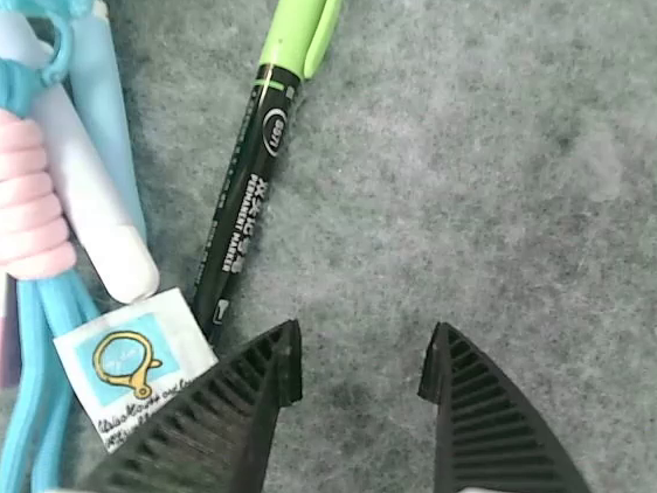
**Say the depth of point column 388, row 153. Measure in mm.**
Approx. 139 millimeters

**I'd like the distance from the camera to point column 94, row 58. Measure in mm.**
Approx. 128 millimeters

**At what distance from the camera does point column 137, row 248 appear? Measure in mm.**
Approx. 116 millimeters

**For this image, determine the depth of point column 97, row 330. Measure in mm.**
Approx. 113 millimeters

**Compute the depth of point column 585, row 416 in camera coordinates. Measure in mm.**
Approx. 136 millimeters

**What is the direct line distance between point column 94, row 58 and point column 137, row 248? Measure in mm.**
Approx. 48 millimeters

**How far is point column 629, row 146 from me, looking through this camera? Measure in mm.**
Approx. 143 millimeters

